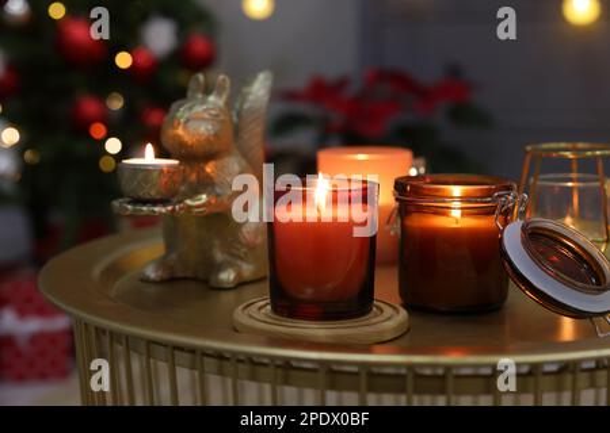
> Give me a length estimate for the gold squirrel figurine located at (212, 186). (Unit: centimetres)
Approx. 16.4 cm
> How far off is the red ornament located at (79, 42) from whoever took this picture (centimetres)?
Approx. 174.8 cm
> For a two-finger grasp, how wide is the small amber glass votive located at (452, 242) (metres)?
Approx. 0.070 m
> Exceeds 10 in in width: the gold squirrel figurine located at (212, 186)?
No
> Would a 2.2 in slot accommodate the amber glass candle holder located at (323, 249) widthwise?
No
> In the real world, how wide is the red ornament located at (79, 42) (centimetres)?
Approx. 8.1 cm
